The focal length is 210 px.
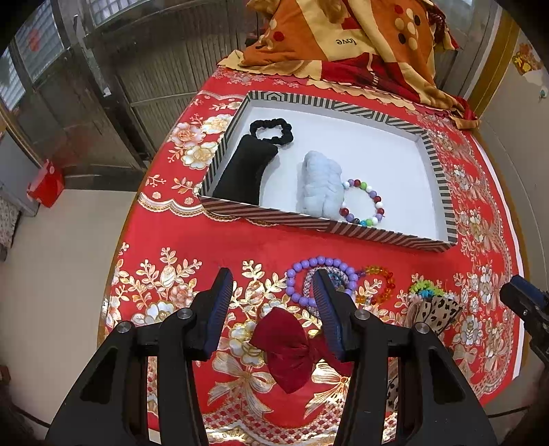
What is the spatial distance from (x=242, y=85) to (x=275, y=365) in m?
0.498

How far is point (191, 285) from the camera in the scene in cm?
21.7

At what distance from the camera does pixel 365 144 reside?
1.000ft

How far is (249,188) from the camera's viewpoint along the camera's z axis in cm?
23.7

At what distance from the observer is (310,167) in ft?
0.770

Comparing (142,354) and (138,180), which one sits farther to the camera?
(138,180)

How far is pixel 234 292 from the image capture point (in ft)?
0.705

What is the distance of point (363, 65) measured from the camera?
15.92 inches

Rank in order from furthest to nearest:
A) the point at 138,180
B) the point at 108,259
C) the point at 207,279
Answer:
the point at 138,180
the point at 108,259
the point at 207,279

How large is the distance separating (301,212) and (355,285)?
0.098 meters

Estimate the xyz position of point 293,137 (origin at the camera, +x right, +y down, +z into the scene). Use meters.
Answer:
(0.034, -0.135, 0.308)

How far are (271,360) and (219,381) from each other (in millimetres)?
68

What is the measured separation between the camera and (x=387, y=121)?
0.990ft

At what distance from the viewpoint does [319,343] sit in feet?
0.576

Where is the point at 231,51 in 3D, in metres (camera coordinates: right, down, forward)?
(-0.147, -0.639, 0.578)

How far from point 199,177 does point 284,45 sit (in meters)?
0.424

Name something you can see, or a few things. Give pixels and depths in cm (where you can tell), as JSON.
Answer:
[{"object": "black scrunchie", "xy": [272, 129], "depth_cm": 31.5}, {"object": "red bag", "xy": [46, 184]}, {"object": "striped tray", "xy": [295, 218], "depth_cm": 22.0}, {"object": "dark red bow", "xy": [288, 347], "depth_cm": 17.3}, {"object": "orange bead bracelet", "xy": [388, 285]}, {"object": "pale blue pouch", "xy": [321, 187], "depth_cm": 22.5}]

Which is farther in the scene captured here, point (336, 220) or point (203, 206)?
point (203, 206)
